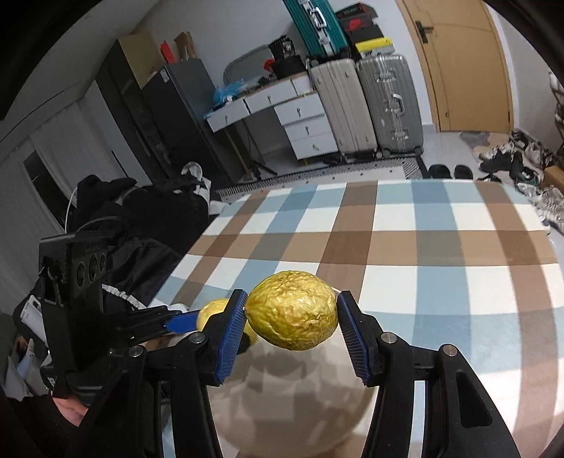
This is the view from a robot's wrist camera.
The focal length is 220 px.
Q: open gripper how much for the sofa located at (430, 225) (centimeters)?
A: I can't find the sofa in this picture.
